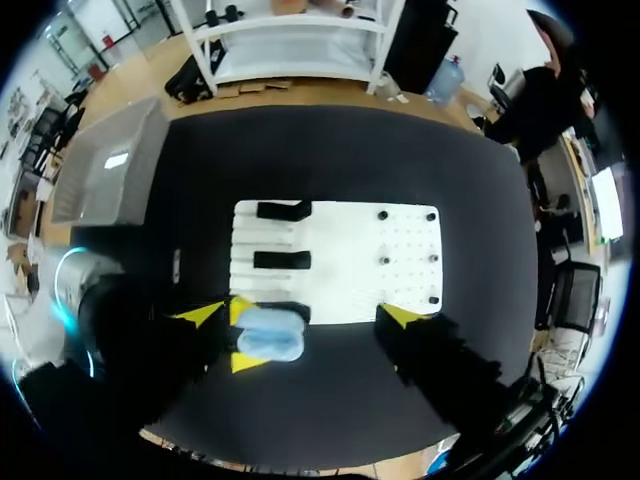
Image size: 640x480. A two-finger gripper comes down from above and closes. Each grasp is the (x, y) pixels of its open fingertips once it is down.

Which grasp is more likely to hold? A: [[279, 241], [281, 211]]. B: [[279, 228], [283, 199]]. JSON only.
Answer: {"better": "B", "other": "finger_hits_object"}

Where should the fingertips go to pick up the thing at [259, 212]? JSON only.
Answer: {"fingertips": [[288, 190], [288, 238]]}

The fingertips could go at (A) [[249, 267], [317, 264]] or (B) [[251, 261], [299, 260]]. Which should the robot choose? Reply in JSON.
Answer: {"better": "A", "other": "finger_hits_object"}

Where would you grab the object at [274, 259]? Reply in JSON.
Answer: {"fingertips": [[282, 278], [283, 244]]}

